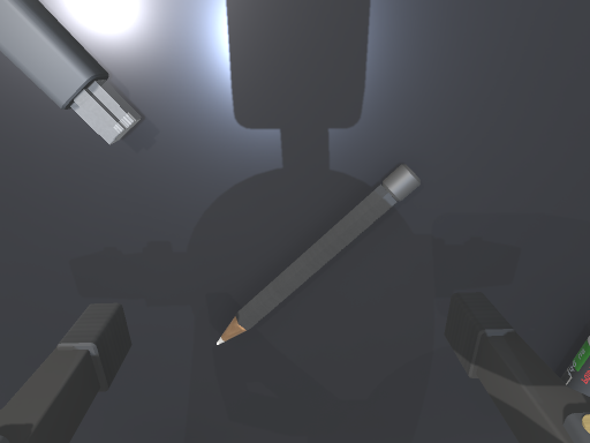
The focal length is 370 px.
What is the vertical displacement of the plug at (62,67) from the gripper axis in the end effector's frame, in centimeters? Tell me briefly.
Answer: Shift 6 cm up to line up.
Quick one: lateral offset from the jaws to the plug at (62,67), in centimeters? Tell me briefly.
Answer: It's 6 cm left.
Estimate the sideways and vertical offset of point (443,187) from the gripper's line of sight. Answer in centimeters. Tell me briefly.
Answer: The offset is 6 cm right and 2 cm up.
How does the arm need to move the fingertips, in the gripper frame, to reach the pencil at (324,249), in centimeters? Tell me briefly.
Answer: Go 1 cm right, 0 cm up and 4 cm forward.
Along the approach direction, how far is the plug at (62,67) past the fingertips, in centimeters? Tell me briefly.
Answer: About 3 cm, forward only.
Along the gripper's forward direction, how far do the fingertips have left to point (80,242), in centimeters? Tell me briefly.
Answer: Close to 4 cm.
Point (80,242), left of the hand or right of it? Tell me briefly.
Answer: Left!
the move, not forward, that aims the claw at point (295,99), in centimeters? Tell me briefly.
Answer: 0 cm right and 5 cm up, roughly.
